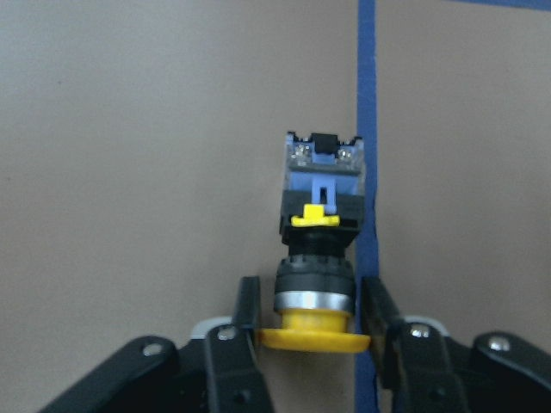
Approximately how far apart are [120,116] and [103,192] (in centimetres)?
3.9

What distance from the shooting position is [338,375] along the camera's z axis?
155 millimetres

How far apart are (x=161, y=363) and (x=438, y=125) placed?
16.5 cm

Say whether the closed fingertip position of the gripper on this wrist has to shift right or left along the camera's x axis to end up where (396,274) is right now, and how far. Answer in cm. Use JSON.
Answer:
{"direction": "right", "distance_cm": 3.7}

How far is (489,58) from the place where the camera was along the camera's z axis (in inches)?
8.53

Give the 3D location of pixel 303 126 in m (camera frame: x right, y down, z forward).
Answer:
(0.010, -0.038, 0.195)

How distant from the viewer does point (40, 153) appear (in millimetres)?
182

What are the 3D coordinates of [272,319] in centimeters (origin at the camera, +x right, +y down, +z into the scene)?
(-0.4, 4.6, 16.1)

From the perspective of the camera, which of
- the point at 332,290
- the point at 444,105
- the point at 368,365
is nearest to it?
the point at 332,290

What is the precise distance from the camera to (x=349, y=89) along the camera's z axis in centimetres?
20.4

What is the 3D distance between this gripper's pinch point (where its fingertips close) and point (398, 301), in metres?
0.037

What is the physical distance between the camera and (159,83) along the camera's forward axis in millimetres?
199

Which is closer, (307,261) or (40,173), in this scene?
(307,261)

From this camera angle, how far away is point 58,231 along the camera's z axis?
17.0 centimetres

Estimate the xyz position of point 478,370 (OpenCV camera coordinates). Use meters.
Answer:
(0.050, 0.042, 0.102)

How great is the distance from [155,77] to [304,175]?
10.4 cm

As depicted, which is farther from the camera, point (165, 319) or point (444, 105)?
point (444, 105)

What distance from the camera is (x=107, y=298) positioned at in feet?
0.529

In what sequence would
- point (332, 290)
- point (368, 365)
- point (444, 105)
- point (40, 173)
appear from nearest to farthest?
point (332, 290) → point (368, 365) → point (40, 173) → point (444, 105)

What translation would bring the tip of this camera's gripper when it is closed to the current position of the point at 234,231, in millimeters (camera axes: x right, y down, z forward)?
(-32, -27, 15)

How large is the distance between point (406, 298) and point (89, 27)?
206 mm

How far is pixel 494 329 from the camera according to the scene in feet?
0.541

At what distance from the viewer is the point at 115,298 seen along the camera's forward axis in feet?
0.529

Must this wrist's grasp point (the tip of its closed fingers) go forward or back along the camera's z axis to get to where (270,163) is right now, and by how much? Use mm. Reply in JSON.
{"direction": "forward", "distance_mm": 27}

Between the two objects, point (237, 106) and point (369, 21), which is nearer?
point (237, 106)

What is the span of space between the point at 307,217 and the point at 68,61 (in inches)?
6.06

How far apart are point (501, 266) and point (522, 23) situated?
0.146m
